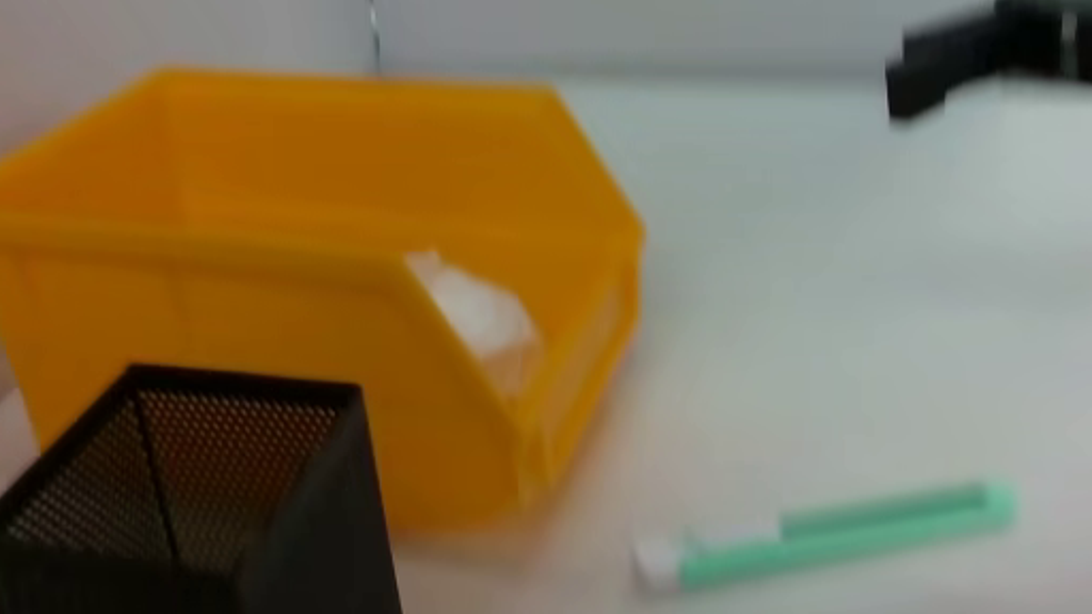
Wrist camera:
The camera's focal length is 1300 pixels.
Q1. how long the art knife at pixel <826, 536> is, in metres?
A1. 0.126 metres end to end.

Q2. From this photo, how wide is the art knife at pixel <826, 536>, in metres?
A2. Close to 0.017 metres.

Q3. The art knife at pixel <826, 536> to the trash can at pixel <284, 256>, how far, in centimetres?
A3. About 19.2 centimetres.

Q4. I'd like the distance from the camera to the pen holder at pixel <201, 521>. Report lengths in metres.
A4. The camera is 0.375 metres from the pen holder at pixel <201, 521>.

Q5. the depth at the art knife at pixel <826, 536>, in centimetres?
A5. It's 41.3 centimetres away.

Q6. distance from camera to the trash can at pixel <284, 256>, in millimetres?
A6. Close to 395 millimetres.

